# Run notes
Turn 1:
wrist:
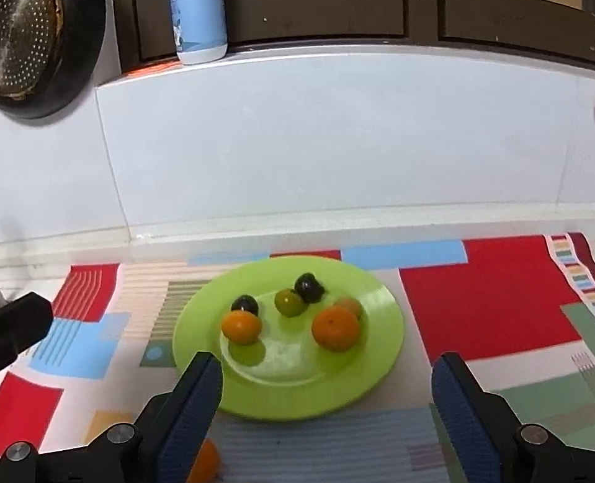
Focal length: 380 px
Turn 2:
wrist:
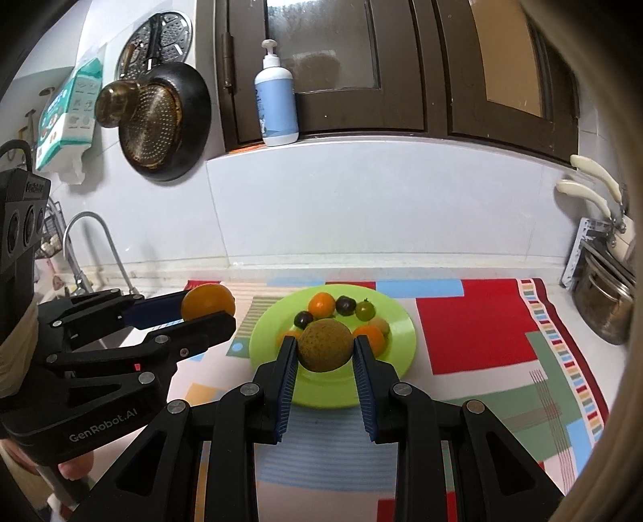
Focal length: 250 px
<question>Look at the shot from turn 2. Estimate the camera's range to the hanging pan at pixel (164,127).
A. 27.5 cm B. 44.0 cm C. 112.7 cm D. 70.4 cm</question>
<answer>A</answer>
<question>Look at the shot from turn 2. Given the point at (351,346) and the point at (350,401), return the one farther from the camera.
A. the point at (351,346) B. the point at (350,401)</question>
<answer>B</answer>
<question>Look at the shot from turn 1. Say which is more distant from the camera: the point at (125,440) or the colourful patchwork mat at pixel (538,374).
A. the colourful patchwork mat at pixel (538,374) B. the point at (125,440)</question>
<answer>A</answer>
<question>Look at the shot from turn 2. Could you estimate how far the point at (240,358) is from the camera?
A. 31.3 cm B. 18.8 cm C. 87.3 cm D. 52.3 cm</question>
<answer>A</answer>
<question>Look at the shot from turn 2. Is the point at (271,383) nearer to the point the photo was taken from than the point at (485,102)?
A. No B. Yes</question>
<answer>B</answer>
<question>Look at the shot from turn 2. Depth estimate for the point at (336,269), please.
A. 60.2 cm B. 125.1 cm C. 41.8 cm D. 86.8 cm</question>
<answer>C</answer>
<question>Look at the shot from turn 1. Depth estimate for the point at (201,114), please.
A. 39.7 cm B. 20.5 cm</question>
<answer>A</answer>
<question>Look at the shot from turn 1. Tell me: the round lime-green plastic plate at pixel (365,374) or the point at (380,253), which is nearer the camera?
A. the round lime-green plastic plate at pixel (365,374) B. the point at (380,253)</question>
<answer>A</answer>
